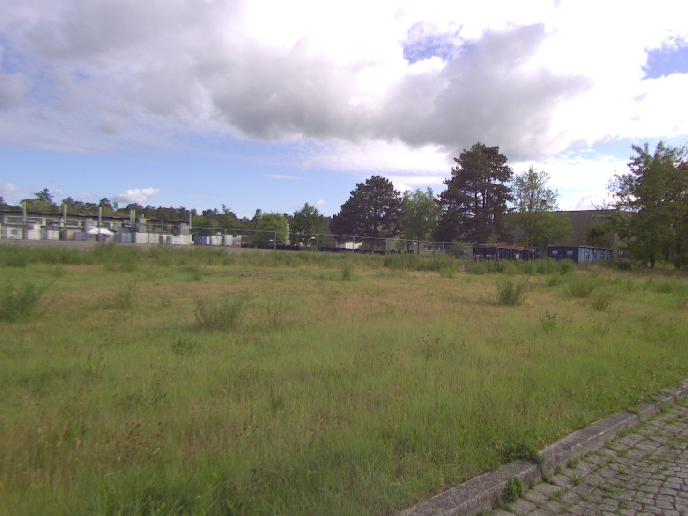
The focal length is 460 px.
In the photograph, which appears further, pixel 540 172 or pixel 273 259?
pixel 540 172

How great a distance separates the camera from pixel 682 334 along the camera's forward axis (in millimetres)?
7491

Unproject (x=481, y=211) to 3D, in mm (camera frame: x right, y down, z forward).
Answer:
(20739, -6679, 68857)

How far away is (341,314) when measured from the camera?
31.8 feet

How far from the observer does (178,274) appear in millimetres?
16918

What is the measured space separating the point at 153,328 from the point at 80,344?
1.51 meters

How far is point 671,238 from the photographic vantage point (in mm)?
32725

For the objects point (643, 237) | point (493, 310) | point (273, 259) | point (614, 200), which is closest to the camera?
point (493, 310)

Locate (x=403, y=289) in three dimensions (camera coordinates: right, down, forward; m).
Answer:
(2.04, 1.04, 15.70)

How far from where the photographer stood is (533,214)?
70942 millimetres

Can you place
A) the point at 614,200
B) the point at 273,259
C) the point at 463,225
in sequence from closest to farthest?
the point at 273,259 → the point at 614,200 → the point at 463,225

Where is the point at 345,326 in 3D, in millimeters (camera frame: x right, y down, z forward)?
(46, 1105, 7761)

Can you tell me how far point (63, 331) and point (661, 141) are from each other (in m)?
42.3

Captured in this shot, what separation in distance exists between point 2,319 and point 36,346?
245cm

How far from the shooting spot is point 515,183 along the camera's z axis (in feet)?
234

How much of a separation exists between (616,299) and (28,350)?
45.7 feet

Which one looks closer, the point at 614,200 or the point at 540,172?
the point at 614,200

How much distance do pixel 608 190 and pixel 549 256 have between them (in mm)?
14608

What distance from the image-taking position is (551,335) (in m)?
7.61

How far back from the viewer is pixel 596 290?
14965 mm

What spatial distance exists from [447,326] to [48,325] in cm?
631

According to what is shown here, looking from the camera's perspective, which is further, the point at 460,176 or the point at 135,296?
the point at 460,176

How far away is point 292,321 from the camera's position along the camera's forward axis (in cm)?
870
